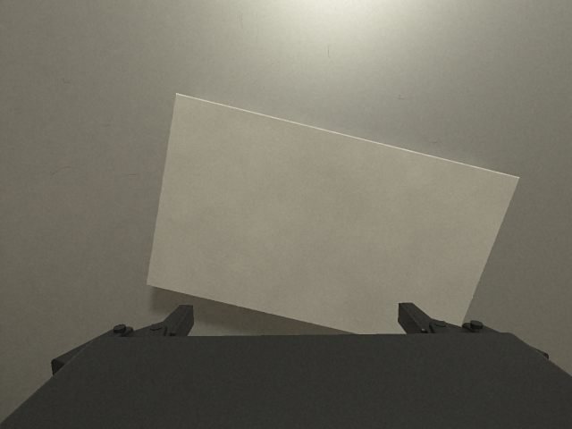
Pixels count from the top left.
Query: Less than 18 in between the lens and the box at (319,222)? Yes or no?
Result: yes
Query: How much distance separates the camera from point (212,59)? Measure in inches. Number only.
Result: 8.5
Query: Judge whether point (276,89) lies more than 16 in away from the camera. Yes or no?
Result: no
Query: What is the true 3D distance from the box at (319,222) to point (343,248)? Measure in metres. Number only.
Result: 0.026
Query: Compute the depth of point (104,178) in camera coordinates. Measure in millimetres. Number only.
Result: 234
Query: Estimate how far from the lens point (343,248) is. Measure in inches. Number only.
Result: 8.4
